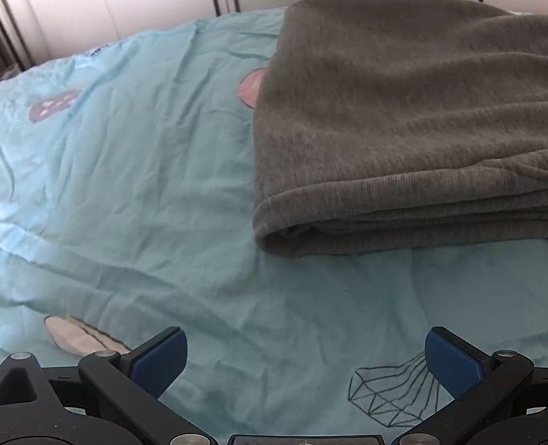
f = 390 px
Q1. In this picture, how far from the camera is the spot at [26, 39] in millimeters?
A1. 1117

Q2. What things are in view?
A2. I can see a folded grey-brown cloth, a light blue patterned sheet, and two gripper fingers with blue pads.

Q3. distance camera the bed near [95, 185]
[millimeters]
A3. 311

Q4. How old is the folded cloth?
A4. I can't tell its age from the photo.

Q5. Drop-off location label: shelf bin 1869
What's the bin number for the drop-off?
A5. The drop-off bin number is 1869.

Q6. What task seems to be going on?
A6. Probably folding or handling cloth

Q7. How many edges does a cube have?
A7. Twelve edges

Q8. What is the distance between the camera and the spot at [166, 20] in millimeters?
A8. 1138

